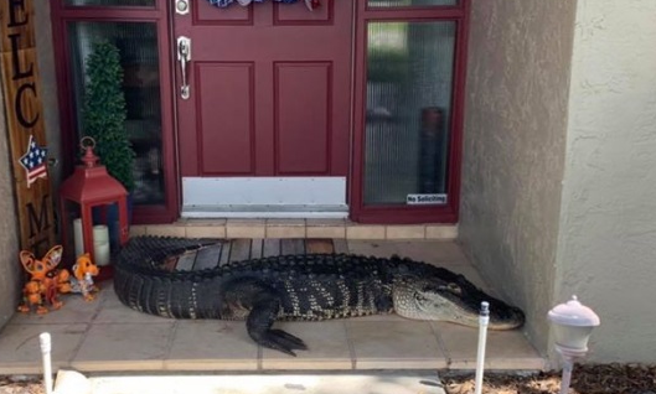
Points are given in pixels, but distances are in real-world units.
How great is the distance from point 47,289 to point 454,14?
9.67 feet

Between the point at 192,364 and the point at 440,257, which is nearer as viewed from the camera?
the point at 192,364

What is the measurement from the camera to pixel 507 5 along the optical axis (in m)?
4.14

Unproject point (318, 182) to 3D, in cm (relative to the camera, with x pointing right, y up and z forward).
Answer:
(-7, 10, 525)

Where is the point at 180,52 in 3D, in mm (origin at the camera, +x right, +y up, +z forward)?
(-950, 930, 4929)

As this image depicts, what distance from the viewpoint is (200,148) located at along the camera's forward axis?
514 centimetres

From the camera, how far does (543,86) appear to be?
11.8 feet

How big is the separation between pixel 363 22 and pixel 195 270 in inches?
76.3

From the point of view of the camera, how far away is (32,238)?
13.6 ft

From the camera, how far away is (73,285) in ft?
13.8

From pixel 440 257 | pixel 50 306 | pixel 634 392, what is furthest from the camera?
pixel 440 257

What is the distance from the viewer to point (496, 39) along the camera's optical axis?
434 cm

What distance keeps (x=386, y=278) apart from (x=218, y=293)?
2.89 ft

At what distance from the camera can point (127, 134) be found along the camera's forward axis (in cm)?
496

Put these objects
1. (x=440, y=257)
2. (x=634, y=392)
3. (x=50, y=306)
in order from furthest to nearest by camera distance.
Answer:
1. (x=440, y=257)
2. (x=50, y=306)
3. (x=634, y=392)

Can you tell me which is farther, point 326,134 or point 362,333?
point 326,134

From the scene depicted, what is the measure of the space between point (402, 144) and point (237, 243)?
1.28m

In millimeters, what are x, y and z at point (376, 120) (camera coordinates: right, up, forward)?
(318, 503, 5096)

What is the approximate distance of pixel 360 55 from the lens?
16.3ft

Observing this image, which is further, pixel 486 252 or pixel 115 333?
pixel 486 252

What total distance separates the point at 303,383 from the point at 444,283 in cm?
100

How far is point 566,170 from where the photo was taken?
11.1 ft

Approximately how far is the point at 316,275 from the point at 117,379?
1143mm
